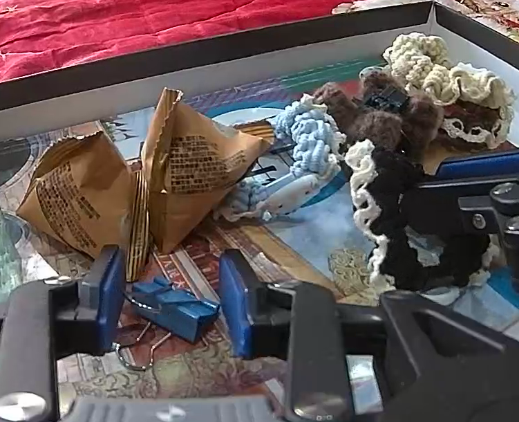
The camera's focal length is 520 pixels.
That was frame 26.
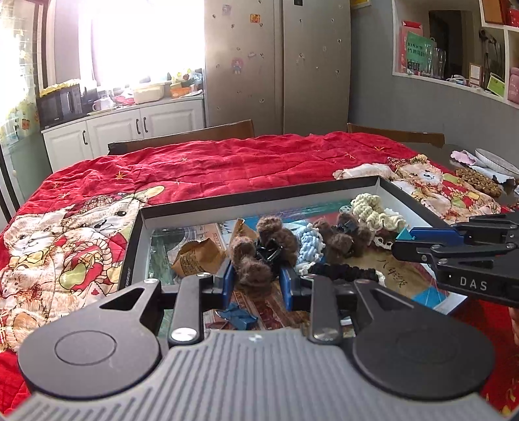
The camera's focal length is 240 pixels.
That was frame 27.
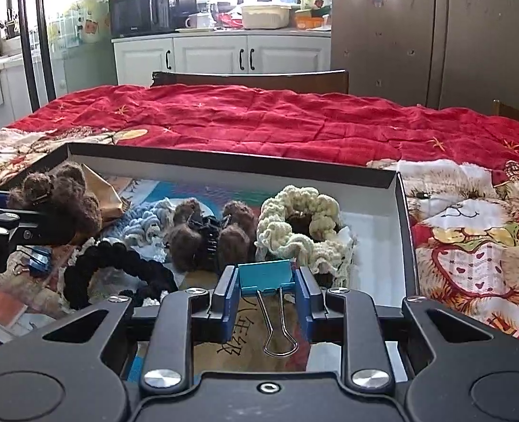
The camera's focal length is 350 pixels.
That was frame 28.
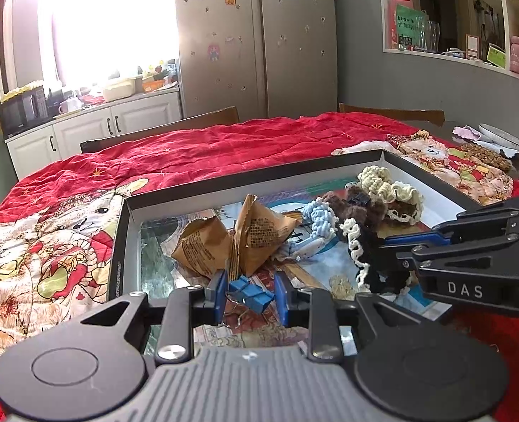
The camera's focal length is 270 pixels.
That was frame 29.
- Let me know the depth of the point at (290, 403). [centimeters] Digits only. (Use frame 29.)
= 4.3
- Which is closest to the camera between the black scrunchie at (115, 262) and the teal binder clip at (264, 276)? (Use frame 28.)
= teal binder clip
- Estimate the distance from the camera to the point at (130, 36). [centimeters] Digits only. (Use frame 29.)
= 154.8
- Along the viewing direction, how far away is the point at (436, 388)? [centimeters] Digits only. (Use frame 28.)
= 5.1
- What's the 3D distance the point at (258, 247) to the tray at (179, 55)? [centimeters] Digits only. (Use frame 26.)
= 12.2
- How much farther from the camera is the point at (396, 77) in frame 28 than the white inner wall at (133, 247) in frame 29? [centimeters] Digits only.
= 100.2
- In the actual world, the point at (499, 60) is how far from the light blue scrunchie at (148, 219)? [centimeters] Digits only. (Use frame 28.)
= 139.2
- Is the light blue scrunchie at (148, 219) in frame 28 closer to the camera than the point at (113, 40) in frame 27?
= Yes.
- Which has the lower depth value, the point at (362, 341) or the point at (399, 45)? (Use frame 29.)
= point at (362, 341)
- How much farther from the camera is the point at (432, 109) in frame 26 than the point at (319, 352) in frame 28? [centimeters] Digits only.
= 5.9
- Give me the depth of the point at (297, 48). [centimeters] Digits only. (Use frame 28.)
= 161.4
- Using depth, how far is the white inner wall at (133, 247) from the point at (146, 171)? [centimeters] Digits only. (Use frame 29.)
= 21.4
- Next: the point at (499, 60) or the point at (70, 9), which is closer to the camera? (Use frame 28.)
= point at (499, 60)
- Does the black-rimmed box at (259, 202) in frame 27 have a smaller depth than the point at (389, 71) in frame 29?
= Yes.
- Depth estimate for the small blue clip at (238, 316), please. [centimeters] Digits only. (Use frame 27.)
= 16.9
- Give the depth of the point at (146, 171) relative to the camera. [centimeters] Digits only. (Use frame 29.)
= 38.8
